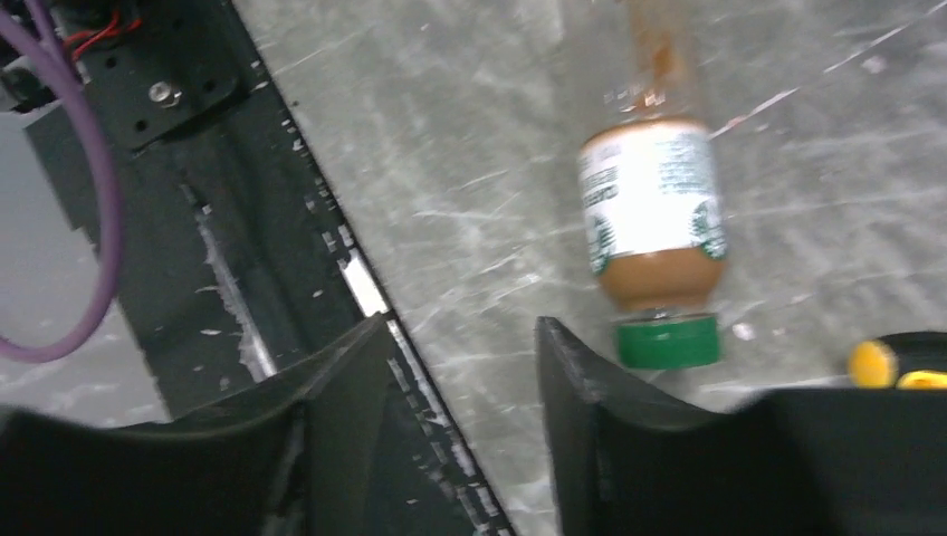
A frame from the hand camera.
Suppose the bottle at (646, 159) is slid to the left in the camera's view while the gripper stays still. Relative to the gripper, is the bottle at (646, 159) moving away from it or toward it? Answer in JSON.
=> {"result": "toward it"}
Coming at the bottle at (646, 159) from the side nearest the gripper: is that from the right or left in the image? Answer in JSON.
=> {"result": "left"}
